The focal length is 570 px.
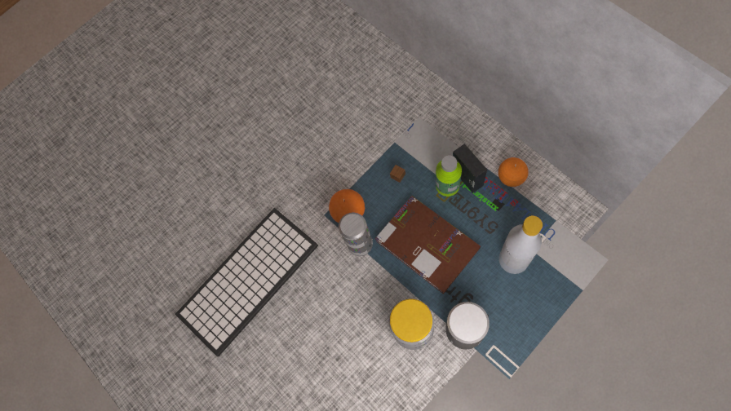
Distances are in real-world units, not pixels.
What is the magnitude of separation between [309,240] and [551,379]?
45.95 inches

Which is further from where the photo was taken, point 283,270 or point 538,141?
point 538,141

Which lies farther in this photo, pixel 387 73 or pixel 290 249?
pixel 387 73

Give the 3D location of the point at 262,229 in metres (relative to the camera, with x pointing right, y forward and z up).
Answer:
(-0.220, 1.212, -0.051)

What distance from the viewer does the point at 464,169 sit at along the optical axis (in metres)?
1.151

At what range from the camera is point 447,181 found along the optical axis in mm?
1131

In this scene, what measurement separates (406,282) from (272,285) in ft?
0.906

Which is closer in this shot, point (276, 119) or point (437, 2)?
point (276, 119)

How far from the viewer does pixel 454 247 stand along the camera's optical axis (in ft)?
3.780

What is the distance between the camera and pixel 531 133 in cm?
174.6

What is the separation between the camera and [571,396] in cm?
190.2

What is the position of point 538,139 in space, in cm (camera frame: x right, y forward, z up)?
(52.9, 174.2, 20.4)

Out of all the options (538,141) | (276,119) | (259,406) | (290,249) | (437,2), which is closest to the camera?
(259,406)

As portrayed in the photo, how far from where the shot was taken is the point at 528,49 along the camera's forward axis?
1441 millimetres

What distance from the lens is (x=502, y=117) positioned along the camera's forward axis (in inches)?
71.22

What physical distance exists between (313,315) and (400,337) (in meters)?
0.226

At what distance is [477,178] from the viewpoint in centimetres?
113.4

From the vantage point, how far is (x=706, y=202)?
2072mm

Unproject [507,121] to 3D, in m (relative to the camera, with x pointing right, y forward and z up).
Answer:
(0.453, 1.808, 0.266)

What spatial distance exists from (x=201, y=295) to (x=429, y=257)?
1.565ft

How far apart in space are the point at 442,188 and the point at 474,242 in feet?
0.420

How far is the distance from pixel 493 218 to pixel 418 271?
0.194 m

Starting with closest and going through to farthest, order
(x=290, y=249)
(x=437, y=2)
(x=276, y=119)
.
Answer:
(x=290, y=249) → (x=276, y=119) → (x=437, y=2)
